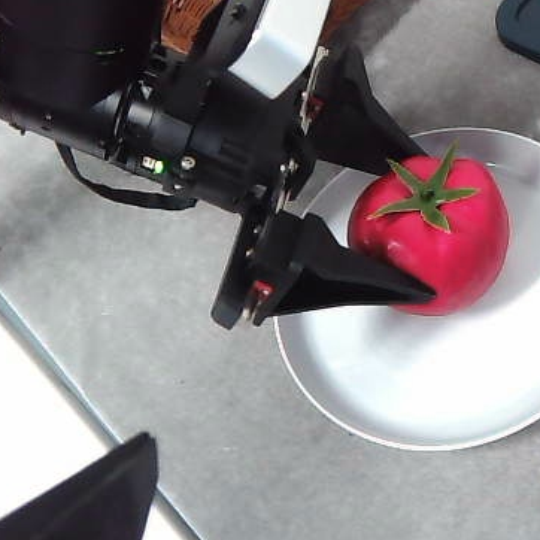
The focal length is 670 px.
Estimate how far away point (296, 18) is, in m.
0.23
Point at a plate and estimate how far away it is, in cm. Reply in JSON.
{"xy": [519, 354], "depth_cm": 33.7}
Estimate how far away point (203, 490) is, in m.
0.37
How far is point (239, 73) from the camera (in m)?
0.24
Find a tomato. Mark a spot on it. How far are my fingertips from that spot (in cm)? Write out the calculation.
Where the fingertips would meet: at (357, 451), depth ≈ 12.3 cm
Tomato: at (433, 233), depth ≈ 30.3 cm
Ahead = object depth - fingertip depth = 30.3 - 12.3 = 18.0 cm
Right of the fingertips ≈ 3.6 cm
Down from the fingertips ≈ -5.5 cm
Distance = √(ahead² + right² + down²) = √(18.0² + 3.6² + (-5.5)²) = 19.2 cm
